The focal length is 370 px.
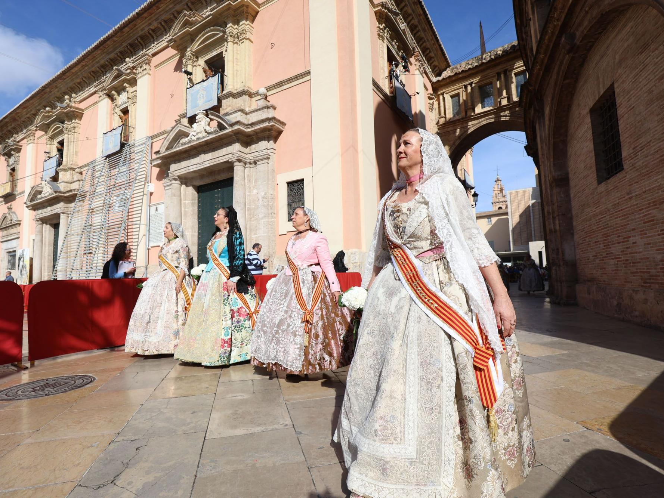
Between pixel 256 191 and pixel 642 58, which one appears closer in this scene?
pixel 642 58

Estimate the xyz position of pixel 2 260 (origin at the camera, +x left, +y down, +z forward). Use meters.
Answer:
(19.49, 0.70, 21.69)

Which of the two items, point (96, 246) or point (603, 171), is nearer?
point (603, 171)

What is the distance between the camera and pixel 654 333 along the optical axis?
541cm

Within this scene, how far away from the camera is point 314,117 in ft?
33.3

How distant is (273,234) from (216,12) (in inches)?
298

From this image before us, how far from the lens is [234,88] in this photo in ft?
37.8

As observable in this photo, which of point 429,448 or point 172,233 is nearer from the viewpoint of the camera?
point 429,448

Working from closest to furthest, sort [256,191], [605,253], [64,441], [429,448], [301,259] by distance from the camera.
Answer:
[429,448] → [64,441] → [301,259] → [605,253] → [256,191]

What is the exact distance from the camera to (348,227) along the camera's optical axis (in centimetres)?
954

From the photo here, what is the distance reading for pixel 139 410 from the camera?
9.76 ft

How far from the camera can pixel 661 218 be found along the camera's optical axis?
5676 millimetres

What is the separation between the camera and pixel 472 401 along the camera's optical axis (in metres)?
1.64

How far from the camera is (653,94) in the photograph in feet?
18.3

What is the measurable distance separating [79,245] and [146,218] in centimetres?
442

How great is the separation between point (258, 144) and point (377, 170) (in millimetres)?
3679

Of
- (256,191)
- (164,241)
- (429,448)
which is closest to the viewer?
(429,448)

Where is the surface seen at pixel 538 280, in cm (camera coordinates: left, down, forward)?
(-833, 128, 1482)

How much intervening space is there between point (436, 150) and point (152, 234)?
13291 millimetres

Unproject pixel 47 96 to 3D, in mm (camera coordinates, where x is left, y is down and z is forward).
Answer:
(15073, -8087, 19443)

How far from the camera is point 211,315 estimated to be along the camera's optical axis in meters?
4.43

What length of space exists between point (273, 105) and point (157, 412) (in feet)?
32.1

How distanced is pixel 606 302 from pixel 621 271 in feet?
2.65
